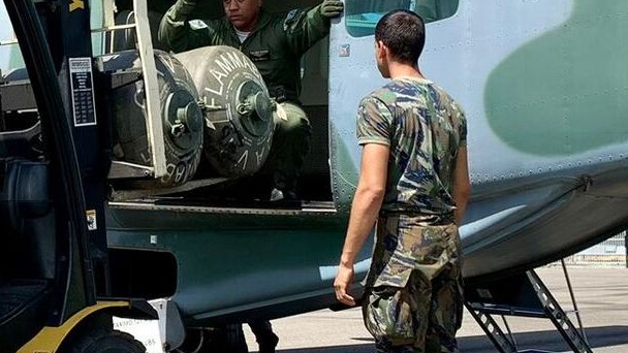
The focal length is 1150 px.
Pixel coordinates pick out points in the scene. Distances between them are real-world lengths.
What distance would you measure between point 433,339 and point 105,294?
1.42 metres

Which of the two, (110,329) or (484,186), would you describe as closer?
(110,329)

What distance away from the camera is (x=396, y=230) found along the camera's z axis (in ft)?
16.0

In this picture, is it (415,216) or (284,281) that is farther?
(284,281)

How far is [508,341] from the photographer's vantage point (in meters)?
7.32

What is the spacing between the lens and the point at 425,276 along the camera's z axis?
15.7ft

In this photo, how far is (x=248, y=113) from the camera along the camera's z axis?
6127mm

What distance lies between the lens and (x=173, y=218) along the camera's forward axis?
647 cm

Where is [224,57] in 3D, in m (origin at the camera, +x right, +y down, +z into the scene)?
(-0.49, -0.65, 6.23)

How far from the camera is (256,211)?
649 centimetres

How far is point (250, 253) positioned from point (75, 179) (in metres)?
2.15

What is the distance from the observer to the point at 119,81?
5.12 metres

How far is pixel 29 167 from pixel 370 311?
60.1 inches

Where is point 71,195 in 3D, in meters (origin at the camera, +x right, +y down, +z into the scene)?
(-0.97, 0.08, 4.58)

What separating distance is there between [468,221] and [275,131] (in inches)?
52.9

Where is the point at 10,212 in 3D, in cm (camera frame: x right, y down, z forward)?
(-121, 14, 454)

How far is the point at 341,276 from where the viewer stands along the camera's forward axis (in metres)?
4.77

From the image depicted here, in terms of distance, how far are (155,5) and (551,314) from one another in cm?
370

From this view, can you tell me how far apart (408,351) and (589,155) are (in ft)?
5.46

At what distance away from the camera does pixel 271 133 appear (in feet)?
20.9
